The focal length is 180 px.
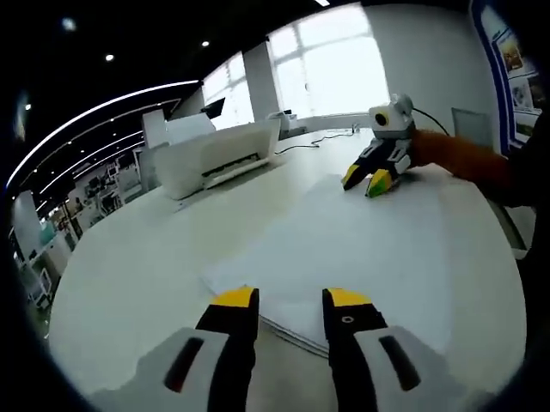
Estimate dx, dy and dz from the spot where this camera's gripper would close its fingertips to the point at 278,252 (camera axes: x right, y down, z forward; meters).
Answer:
(-0.006, -0.003, 0.055)

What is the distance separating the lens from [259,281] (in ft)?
0.485

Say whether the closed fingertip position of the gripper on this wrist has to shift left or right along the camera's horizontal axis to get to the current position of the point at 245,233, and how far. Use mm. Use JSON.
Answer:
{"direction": "left", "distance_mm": 52}

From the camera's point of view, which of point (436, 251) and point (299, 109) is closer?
point (436, 251)

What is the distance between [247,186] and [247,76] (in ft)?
11.091

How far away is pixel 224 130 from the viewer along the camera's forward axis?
0.440 meters

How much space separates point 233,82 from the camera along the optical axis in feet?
9.868

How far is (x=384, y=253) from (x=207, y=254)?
0.191m

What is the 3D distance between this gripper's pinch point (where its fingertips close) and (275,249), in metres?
0.062

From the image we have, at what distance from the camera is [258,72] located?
2.551 metres

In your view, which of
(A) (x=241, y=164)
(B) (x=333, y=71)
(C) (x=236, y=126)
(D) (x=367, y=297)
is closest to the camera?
(D) (x=367, y=297)

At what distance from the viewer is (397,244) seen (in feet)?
0.495

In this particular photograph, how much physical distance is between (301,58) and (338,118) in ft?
3.770

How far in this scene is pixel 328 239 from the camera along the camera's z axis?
0.184 meters

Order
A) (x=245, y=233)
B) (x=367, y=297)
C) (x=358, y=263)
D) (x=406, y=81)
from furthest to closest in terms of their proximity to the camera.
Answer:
1. (x=406, y=81)
2. (x=245, y=233)
3. (x=358, y=263)
4. (x=367, y=297)

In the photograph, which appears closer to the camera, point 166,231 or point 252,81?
point 166,231

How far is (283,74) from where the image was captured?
2.383m

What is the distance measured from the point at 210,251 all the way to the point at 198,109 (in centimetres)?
522.4

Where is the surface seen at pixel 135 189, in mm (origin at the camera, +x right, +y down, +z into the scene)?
(-2392, -262, 2080)

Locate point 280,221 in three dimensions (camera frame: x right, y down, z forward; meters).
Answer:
(-0.009, 0.021, 0.237)

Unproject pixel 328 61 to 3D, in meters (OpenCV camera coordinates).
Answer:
(0.573, -2.024, 1.883)

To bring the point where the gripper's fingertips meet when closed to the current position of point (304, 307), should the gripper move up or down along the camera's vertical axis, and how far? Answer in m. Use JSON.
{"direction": "down", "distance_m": 0.023}

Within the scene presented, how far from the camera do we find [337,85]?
6.624ft

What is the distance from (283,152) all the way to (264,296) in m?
0.726

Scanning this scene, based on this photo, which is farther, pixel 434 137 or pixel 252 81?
pixel 252 81

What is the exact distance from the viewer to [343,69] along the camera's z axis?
1844 millimetres

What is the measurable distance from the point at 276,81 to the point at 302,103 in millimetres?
636
